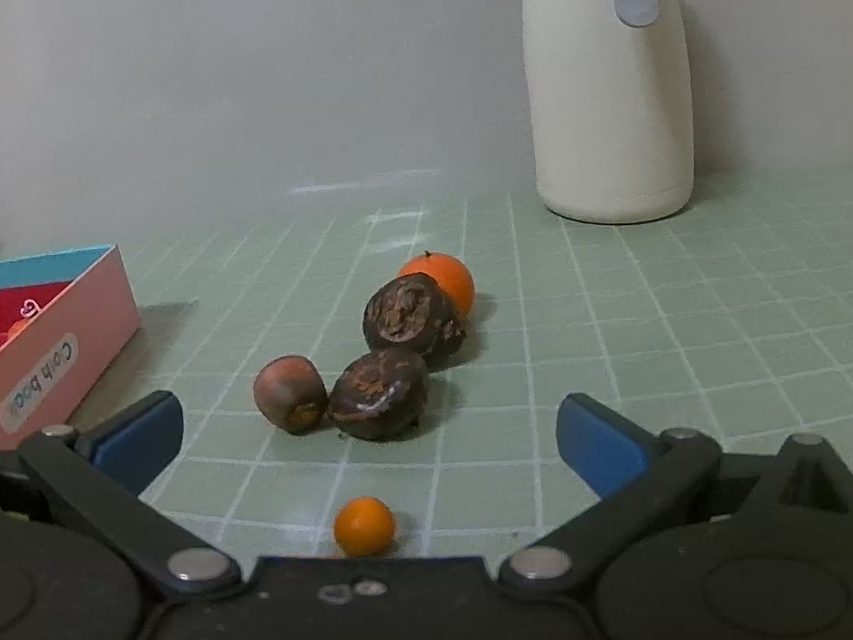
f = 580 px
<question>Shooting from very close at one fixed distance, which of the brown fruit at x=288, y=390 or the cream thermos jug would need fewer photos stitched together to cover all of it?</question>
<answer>The brown fruit</answer>
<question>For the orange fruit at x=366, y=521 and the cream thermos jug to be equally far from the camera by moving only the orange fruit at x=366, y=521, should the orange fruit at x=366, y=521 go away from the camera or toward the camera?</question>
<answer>Away from the camera</answer>
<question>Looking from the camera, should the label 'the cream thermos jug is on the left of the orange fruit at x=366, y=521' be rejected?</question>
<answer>Yes</answer>
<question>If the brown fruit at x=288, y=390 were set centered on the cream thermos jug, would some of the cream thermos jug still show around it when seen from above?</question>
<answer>Yes</answer>
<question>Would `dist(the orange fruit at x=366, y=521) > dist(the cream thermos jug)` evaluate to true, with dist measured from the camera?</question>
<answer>No</answer>
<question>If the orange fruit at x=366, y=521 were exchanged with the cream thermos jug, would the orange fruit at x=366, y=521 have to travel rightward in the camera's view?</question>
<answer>Yes</answer>
